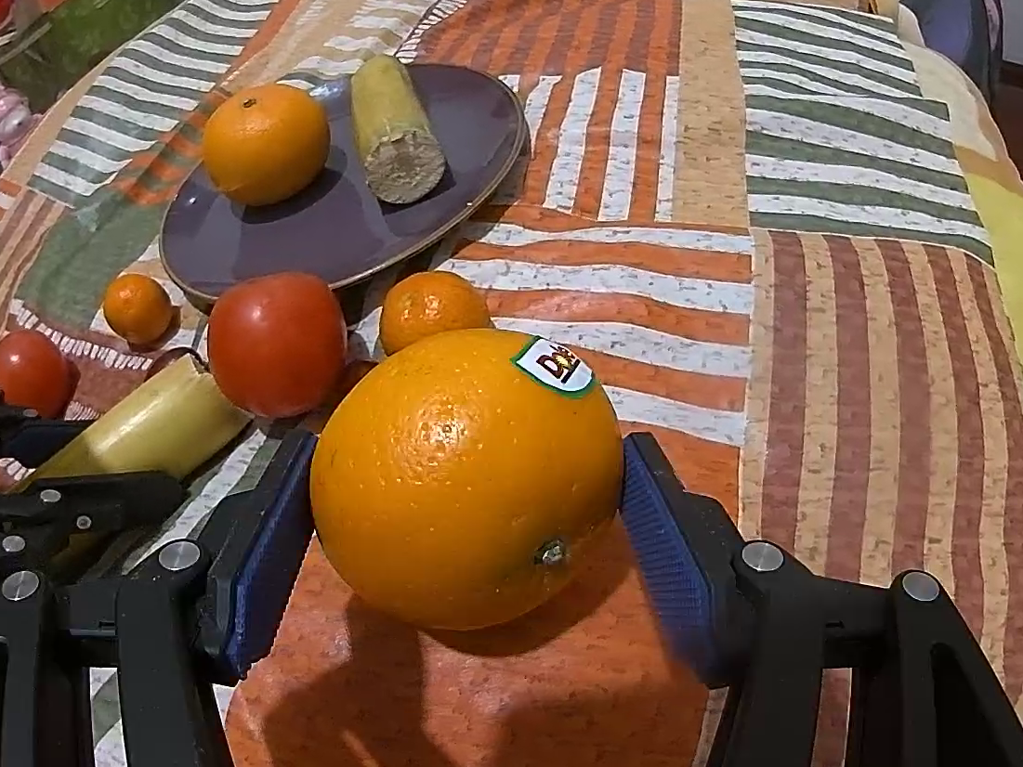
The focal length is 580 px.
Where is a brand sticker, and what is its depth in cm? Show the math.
Pixel: (546, 360)
Endpoints: (527, 346), (587, 389)
Size in pixels = √((587 - 527)² + (389 - 346)²) = 74 px
True size ≈ 1.4 cm
Depth = focal length · true size / size in pixels = 580 · 1.4 / 74 = 11.0 cm
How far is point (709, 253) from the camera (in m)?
0.197
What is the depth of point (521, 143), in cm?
24.4
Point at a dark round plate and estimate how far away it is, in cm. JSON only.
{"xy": [330, 230], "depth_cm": 26.0}
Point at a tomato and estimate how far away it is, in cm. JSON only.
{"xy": [278, 335], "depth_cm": 16.5}
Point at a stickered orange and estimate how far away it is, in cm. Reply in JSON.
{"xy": [469, 469], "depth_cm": 8.6}
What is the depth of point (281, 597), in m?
0.082
